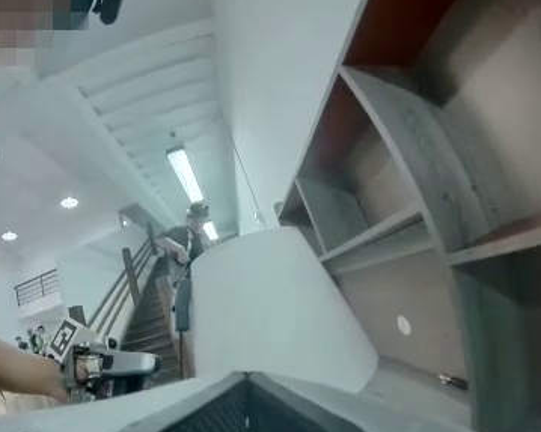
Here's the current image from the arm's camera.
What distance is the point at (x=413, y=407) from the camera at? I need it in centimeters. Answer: Around 28.7 centimeters.
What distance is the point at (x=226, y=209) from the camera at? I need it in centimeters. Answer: Around 405.2 centimeters.
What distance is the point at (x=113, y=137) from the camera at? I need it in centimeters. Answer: Around 193.6 centimeters.
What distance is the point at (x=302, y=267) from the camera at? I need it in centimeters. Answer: Around 21.1 centimeters.
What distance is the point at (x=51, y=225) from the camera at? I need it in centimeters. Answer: Around 264.6 centimeters.
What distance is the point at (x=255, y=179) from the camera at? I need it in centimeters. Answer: Around 172.4 centimeters.
